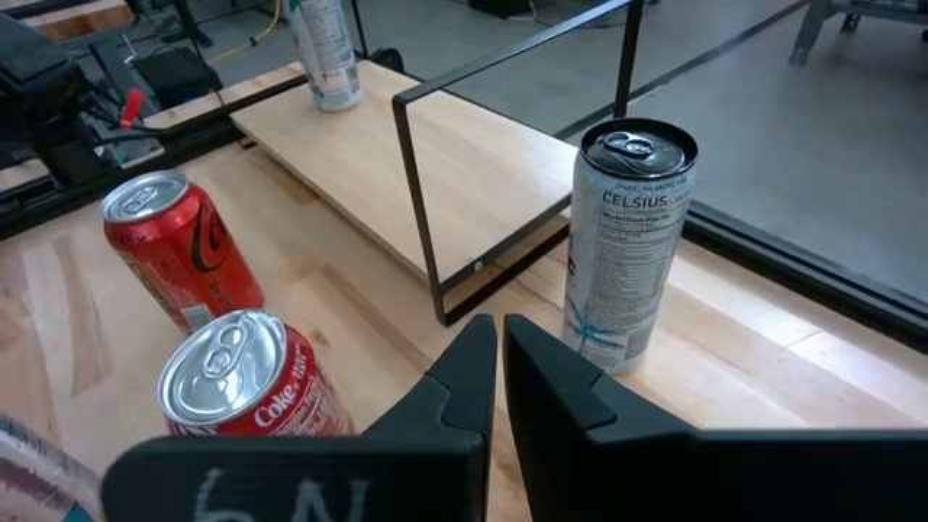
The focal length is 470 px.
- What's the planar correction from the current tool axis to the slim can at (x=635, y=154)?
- Right by 7.0 centimetres / up by 2.4 centimetres.
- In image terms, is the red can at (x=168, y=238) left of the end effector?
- Yes.
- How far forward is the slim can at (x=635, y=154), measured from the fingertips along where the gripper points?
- Approximately 12.5 centimetres.
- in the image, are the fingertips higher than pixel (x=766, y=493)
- Yes.
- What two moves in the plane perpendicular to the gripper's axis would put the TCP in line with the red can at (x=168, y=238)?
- Left by 19.4 centimetres / down by 3.6 centimetres.
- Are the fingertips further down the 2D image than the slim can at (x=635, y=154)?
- Yes.
